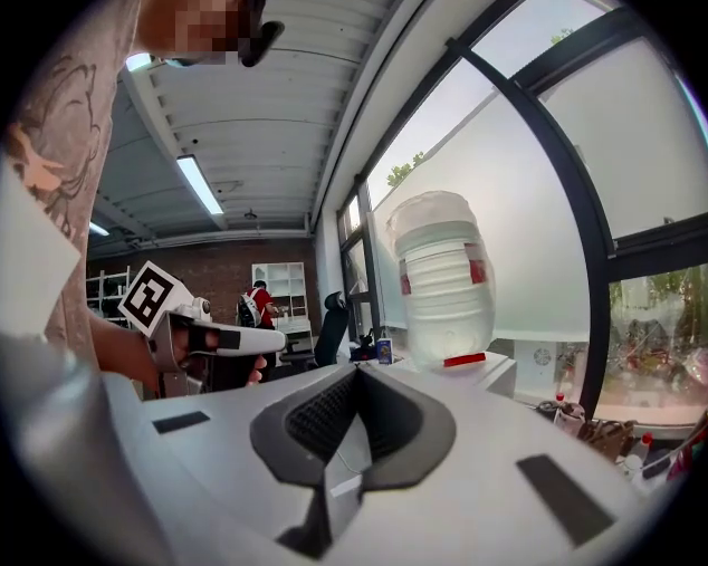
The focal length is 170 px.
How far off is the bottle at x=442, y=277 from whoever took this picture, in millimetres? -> Around 361 mm.
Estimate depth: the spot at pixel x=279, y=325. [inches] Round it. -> Around 118 in.
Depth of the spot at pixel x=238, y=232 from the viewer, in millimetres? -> Around 2876 mm.
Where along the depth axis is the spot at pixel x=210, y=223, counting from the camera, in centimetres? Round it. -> Around 277 cm.
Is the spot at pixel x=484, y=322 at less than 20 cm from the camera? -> No.
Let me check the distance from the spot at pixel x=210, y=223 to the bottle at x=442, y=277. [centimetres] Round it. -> Around 414 cm.
